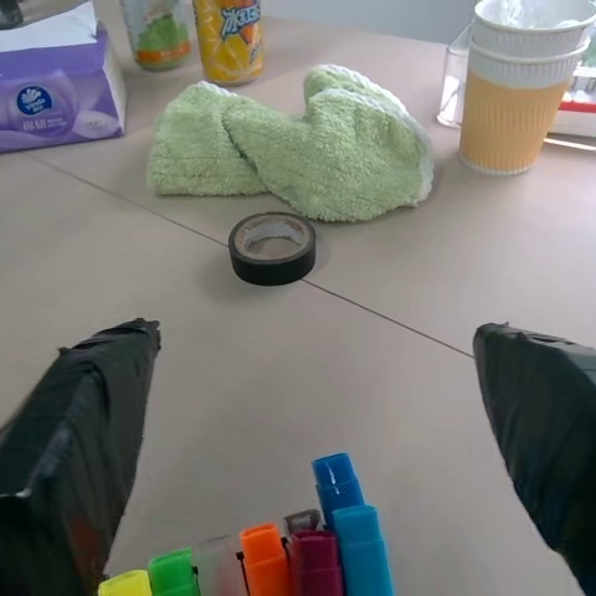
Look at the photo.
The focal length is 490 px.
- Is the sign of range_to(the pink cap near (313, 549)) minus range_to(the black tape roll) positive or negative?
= negative
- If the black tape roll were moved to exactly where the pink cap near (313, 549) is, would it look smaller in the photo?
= no
